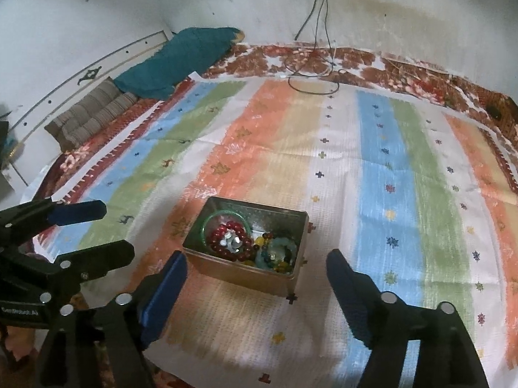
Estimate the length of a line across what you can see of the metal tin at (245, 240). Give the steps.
True size ≈ 11.0 cm
Opposite edges: (237, 284), (252, 203)
Size in pixels = √((252 - 237)² + (284 - 203)²) = 82 px
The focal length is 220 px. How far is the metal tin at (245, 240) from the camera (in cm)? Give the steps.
Distance = focal length × true size / size in pixels = 220 × 11.0 / 82 = 29.5 cm
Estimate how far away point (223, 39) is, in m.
0.895
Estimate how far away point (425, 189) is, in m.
0.349
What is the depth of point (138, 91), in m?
0.758
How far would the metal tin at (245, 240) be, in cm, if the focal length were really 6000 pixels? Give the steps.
Distance = focal length × true size / size in pixels = 6000 × 11.0 / 82 = 804.9 cm
